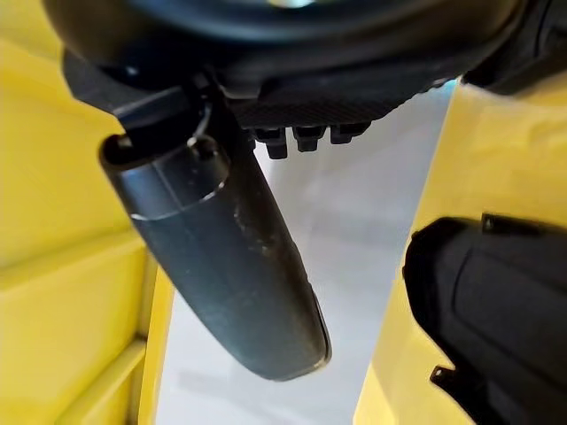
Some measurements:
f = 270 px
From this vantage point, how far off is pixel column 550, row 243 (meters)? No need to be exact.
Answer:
0.19 meters
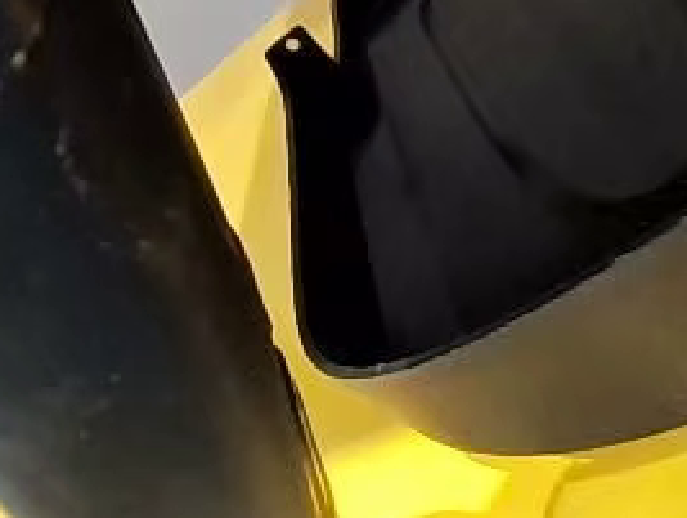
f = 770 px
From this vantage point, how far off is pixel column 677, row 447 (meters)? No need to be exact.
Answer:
0.14 meters
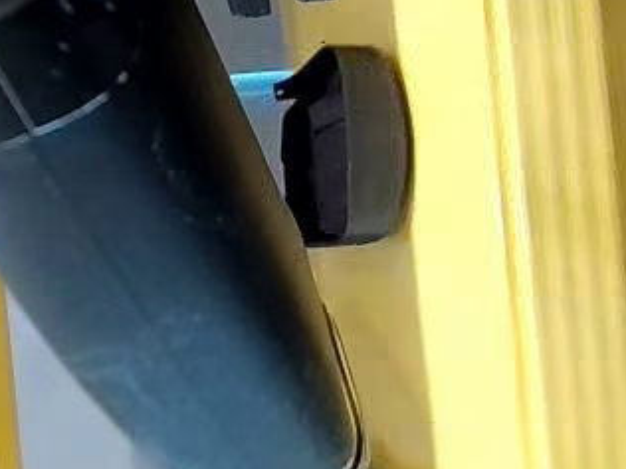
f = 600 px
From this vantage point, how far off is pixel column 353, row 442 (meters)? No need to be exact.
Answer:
0.10 meters
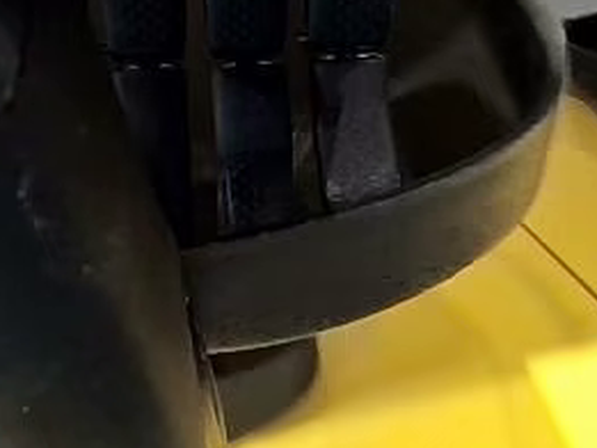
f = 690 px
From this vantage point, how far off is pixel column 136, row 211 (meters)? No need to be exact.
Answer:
0.06 meters
